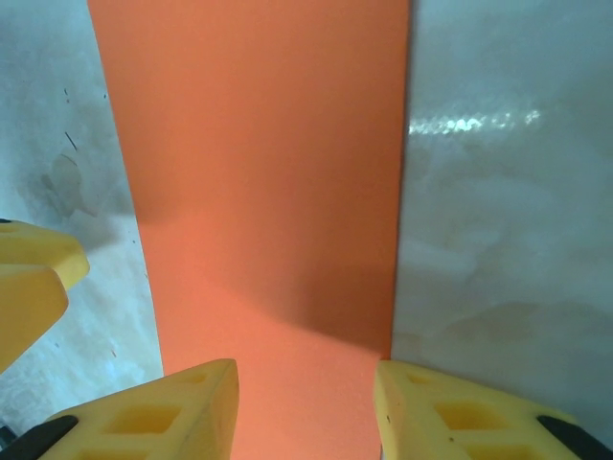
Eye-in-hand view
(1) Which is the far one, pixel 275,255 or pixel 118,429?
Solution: Pixel 275,255
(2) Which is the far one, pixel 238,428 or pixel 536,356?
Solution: Pixel 238,428
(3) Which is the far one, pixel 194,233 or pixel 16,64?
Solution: Pixel 16,64
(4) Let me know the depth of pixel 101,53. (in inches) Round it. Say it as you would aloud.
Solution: Five inches
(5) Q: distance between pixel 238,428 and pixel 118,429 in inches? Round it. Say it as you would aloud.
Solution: Three inches
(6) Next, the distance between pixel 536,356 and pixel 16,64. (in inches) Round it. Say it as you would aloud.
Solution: Eight inches
